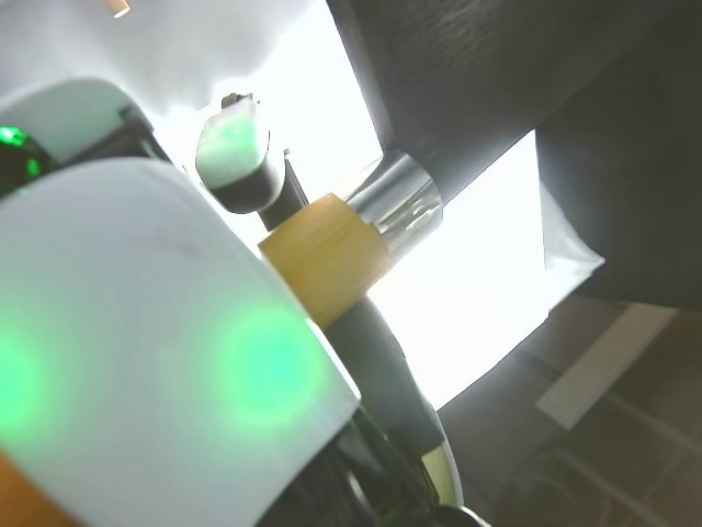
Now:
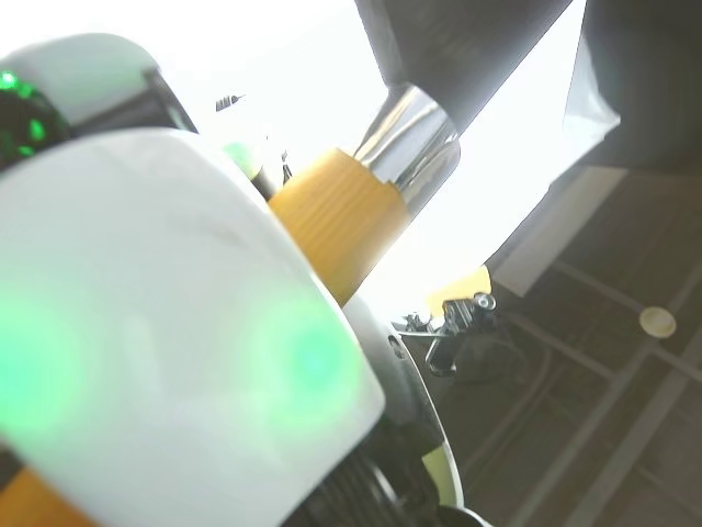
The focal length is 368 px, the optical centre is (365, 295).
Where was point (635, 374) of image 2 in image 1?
out of view
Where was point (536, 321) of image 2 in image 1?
[590, 461]
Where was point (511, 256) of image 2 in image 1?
[558, 386]
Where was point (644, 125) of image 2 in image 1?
[633, 266]
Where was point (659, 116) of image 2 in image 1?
[645, 260]
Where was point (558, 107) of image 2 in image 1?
[536, 249]
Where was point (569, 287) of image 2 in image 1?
[628, 426]
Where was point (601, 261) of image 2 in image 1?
[665, 401]
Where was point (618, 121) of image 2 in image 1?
[602, 261]
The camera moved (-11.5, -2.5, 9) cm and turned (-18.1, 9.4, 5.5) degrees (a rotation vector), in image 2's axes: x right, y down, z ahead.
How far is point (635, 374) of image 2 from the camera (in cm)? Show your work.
Same point in image 1: out of view, so can't triangulate
Depth by eye ≈ 199.2 cm
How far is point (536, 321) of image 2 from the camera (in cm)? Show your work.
Same point in image 1: (590, 461)
Lens distortion: too large to triangulate
Depth by eye ≈ 237.2 cm
